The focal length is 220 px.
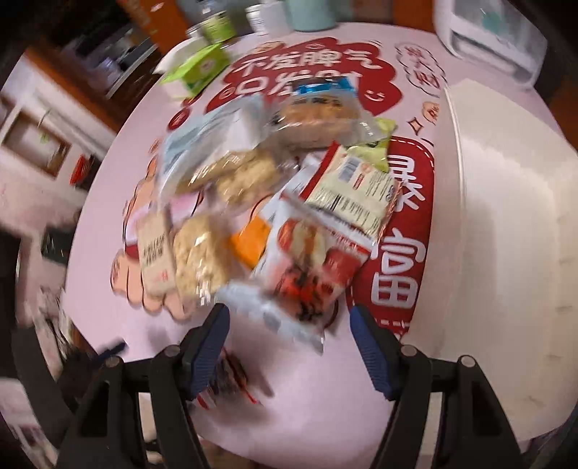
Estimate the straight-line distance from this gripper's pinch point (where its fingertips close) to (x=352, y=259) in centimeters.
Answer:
7.8

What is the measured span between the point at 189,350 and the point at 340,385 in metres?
0.151

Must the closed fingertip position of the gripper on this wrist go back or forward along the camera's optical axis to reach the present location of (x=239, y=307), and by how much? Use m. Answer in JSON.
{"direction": "forward", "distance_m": 0.032}

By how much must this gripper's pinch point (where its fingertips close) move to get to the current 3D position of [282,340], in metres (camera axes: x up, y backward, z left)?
(-0.049, -0.063, 0.008)

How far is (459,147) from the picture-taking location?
10.9 cm

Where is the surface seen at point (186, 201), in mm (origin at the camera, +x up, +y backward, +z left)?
(62, -264, 136)

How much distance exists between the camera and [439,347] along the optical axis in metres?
0.088

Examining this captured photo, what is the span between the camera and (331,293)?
0.508ft

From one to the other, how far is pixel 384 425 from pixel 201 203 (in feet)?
1.057

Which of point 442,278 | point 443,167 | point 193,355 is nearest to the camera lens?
point 193,355

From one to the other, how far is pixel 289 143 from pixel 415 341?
21.3cm

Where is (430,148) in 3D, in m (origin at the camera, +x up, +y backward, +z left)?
(0.117, -0.200, -0.165)

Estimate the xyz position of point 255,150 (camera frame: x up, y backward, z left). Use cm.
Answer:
(9.5, -19.9, 3.3)

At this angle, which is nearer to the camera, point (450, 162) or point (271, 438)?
point (450, 162)

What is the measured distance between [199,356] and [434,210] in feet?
0.701

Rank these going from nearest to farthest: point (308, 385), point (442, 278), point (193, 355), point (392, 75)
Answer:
point (193, 355)
point (442, 278)
point (308, 385)
point (392, 75)

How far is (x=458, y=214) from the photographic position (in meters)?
0.104

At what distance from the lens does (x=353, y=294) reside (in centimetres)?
18.8

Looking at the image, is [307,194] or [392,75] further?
[392,75]

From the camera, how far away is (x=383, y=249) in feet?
0.624

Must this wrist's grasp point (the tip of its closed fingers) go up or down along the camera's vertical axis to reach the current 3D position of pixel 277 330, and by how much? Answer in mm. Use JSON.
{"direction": "down", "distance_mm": 28}

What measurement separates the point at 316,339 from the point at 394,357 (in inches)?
3.86

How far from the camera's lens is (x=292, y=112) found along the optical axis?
0.631ft

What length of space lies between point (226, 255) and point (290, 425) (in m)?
0.185

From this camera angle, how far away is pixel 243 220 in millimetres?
234

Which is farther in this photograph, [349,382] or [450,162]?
[349,382]

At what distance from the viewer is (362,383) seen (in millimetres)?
164
